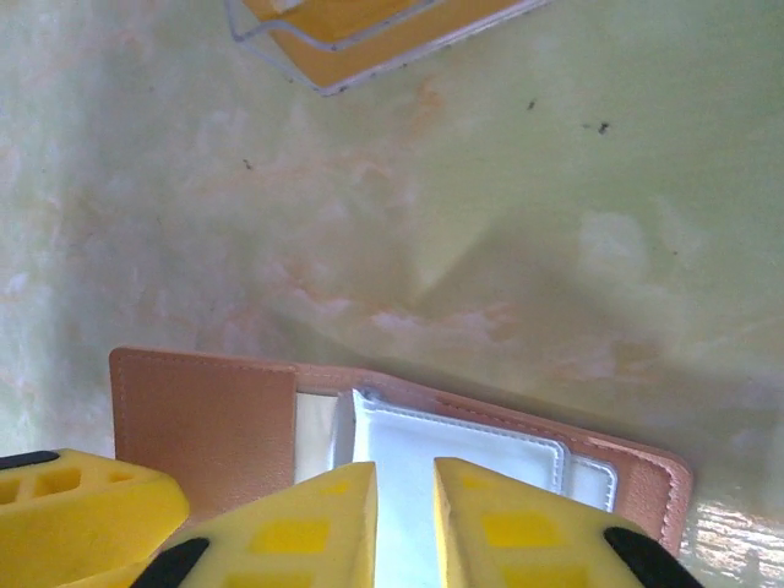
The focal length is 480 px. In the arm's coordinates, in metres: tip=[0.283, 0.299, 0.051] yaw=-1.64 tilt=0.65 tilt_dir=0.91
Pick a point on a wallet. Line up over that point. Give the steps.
Wallet: pixel (238, 428)
Where the gripper would land: (471, 428)
Offset right in the picture ≈ -0.075 m
Offset up in the picture ≈ -0.009 m
Picture right, in the arm's axes = (cos(yaw), sin(yaw)) = (cos(-1.64), sin(-1.64)) = (-0.069, -0.998)
Picture up, in the arm's axes = (-sin(yaw), cos(yaw)) = (0.998, -0.069)
Move = offset right * picture right + offset up * picture up = -0.075 * (-0.069, -0.998) + (-0.009) * (0.998, -0.069) = (-0.004, 0.075) m
Goal = tip + move = (0.283, 0.299) + (-0.004, 0.075) = (0.279, 0.374) m
Distance to move = sqrt((-0.004)^2 + 0.075^2) = 0.075 m
Lined up before moving (within 0.02 m)? 0.075 >= 0.02, so no
